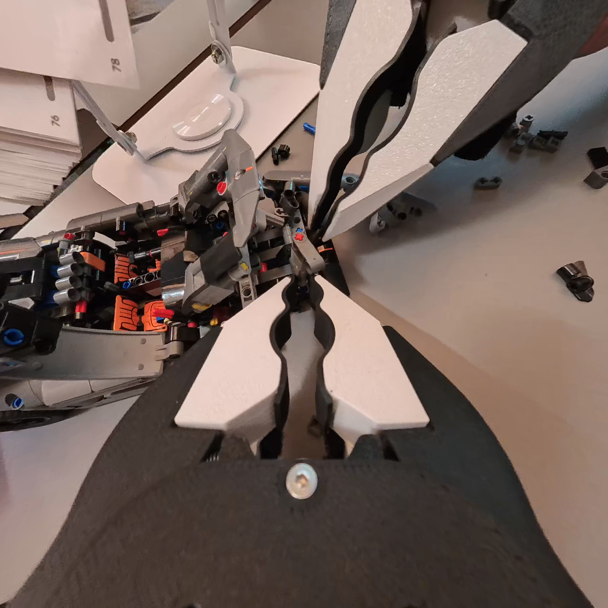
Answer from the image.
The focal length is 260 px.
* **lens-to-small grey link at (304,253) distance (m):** 0.128
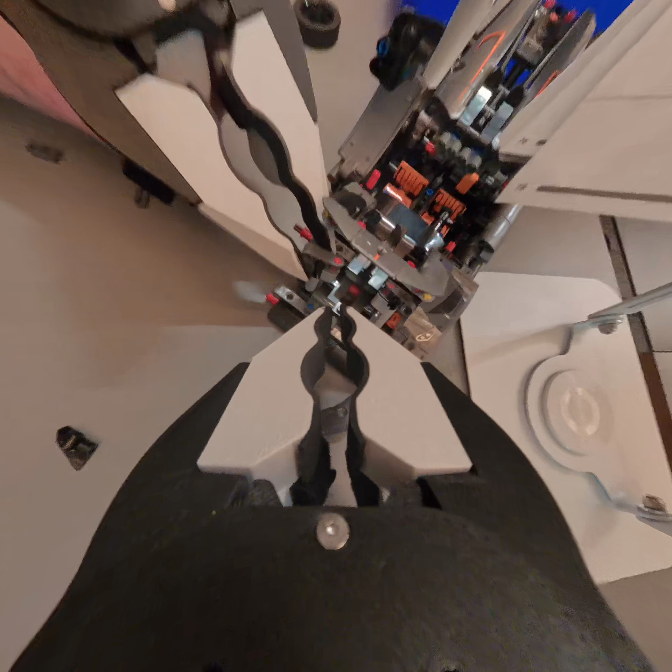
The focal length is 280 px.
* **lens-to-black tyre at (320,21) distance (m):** 0.248
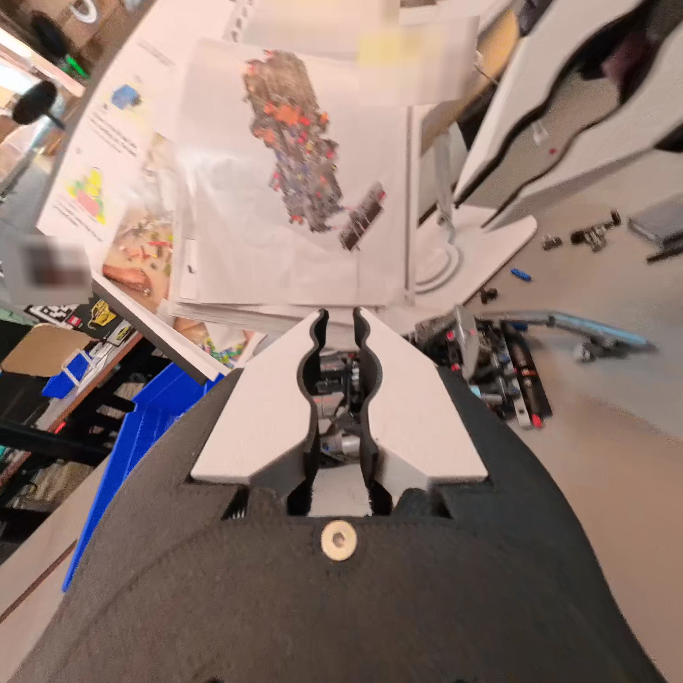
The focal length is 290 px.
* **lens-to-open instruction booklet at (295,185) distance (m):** 0.226
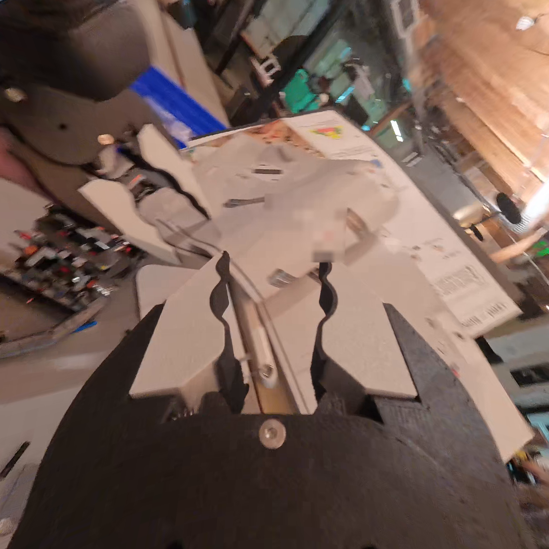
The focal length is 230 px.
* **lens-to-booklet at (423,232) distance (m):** 0.310
